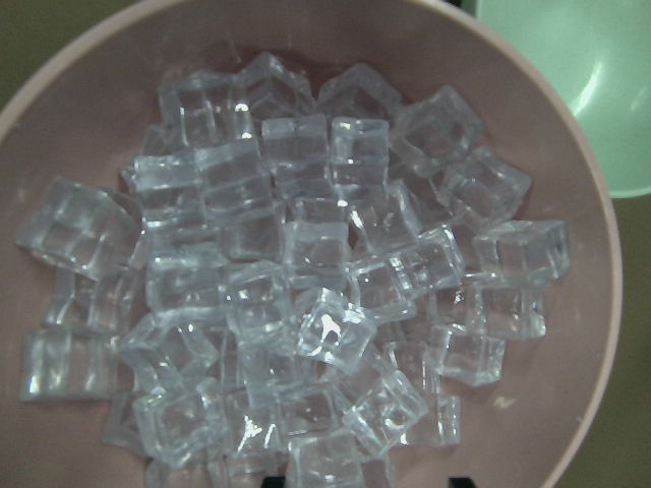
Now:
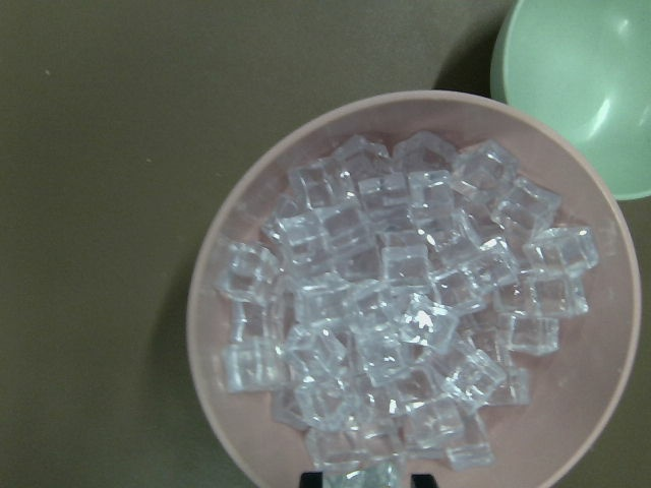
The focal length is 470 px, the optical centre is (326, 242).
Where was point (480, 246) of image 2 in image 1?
[419, 234]
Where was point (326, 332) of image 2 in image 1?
[189, 327]
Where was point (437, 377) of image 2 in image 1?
[341, 403]
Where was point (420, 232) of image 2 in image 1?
[341, 203]
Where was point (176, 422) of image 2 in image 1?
out of view
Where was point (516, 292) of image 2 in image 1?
[457, 300]
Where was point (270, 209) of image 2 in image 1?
[134, 145]
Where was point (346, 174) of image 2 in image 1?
[243, 107]
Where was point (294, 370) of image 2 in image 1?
[138, 375]
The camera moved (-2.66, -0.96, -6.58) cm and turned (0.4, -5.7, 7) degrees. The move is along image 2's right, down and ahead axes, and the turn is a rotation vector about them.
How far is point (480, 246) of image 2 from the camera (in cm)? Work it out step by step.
In image 1: (419, 234)
Lens distortion: small
Without the rotation = (419, 234) rotated by (-0.4, 5.7, -7) degrees = (467, 223)
Disparity in y = 223 - 246 = -23 px
Pixels from centre = 223 - 242 = -19 px
Depth = (focal length · move down - pixels from centre · move ahead) / disparity = (470 · (-0.96) - (-19) · (-6.58)) / (-23) = (-451.2 - 125.02) / (-23) = -576.22 / (-23) = 25.1 cm
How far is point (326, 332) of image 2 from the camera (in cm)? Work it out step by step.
In image 1: (189, 327)
Lens distortion: small
Without the rotation = (189, 327) rotated by (-0.4, 5.7, -7) degrees = (249, 341)
Disparity in x = 249 - 326 = -77 px
Pixels from centre = 249 - 326 = -77 px
Depth = (focal length · move right - pixels from centre · move ahead) / disparity = (470 · (-2.66) - (-77) · (-6.58)) / (-77) = (-1250.2 - 506.66) / (-77) = -1756.86 / (-77) = 22.8 cm
